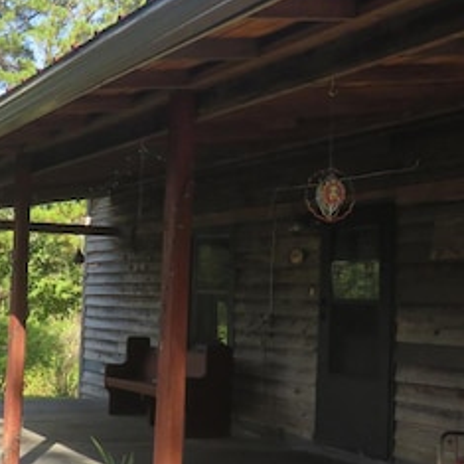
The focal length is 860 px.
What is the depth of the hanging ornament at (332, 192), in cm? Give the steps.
Endpoints: (329, 168), (329, 224)
Physical size: about 29.8 cm
Apparent size = 224 - 168 = 56 px
Depth = focal length * physical size / apparent size = 860 * 29.8 / 56 = 457.6 cm
